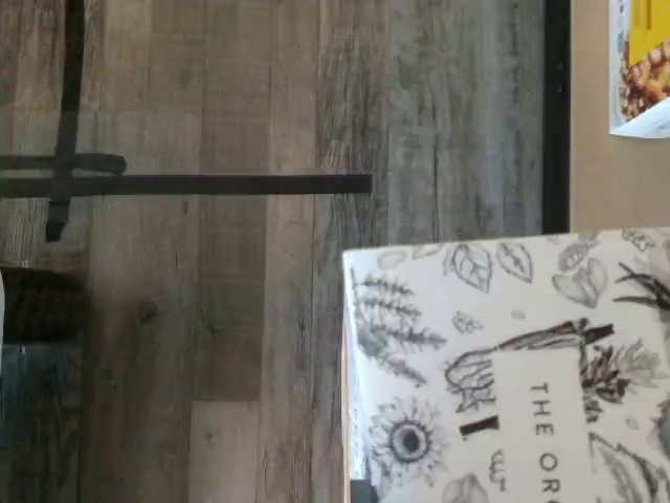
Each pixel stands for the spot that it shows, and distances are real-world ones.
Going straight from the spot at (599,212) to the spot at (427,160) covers 16.7 cm.
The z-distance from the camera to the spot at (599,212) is 54.7 cm.
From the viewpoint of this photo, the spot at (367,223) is 61.5 cm away.
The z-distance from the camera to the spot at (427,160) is 62.3 cm.
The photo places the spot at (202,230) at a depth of 61.0 cm.
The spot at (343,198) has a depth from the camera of 61.7 cm.
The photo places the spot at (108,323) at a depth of 59.9 cm.
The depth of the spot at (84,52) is 62.4 cm.
